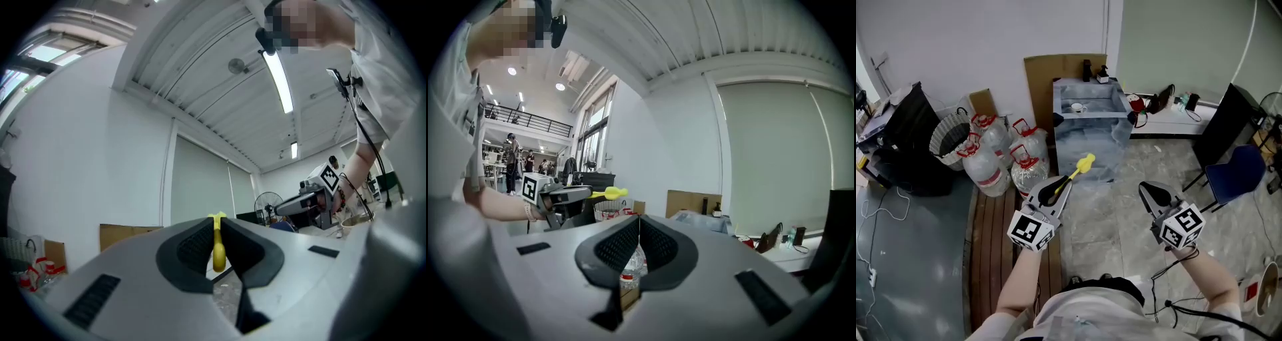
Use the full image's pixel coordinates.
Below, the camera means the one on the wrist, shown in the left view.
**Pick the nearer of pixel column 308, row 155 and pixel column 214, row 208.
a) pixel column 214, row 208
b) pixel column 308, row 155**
a

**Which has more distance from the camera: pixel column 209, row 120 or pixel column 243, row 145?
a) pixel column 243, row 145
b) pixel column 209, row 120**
a

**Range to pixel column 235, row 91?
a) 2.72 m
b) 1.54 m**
b

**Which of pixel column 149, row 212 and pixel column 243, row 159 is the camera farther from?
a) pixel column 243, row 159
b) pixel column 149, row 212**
a

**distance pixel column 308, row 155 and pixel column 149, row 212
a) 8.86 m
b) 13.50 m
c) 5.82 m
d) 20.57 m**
c

